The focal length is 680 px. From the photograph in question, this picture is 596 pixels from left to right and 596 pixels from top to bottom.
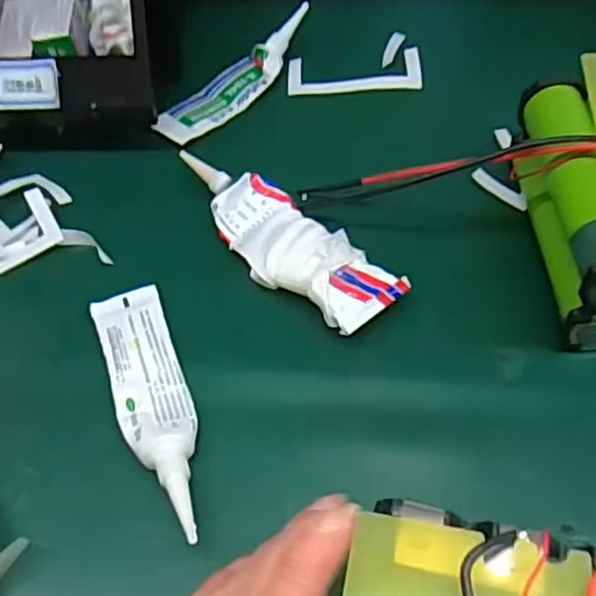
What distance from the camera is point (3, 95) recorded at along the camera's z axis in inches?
17.49

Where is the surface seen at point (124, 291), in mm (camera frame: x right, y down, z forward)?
(-102, -4, 400)

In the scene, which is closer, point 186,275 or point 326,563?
point 326,563

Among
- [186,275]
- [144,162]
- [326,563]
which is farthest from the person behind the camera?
[144,162]

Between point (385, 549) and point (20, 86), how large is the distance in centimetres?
36.9

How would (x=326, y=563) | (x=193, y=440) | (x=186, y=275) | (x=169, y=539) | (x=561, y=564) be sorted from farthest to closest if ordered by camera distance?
(x=186, y=275) > (x=193, y=440) > (x=169, y=539) > (x=561, y=564) > (x=326, y=563)

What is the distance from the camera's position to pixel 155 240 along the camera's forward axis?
0.430 meters

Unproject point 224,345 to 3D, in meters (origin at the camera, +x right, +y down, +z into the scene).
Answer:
(-0.041, 0.026, 0.380)

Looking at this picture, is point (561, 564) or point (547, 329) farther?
point (547, 329)

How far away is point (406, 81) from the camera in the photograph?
0.500m

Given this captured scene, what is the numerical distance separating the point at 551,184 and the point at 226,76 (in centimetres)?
26.3

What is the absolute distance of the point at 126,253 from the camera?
0.420 metres

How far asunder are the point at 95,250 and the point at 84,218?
3.4cm

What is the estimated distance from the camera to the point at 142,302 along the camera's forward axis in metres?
0.392

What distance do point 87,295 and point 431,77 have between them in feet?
0.962

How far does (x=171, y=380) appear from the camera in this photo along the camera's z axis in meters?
0.359

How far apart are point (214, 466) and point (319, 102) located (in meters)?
0.285

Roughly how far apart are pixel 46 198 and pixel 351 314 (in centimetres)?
21.8

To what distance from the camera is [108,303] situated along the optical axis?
393 mm

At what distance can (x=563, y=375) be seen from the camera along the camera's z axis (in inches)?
14.12

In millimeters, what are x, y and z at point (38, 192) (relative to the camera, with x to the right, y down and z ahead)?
(-165, -67, 434)

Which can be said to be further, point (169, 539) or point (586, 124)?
point (586, 124)

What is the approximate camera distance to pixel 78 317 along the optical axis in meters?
0.390
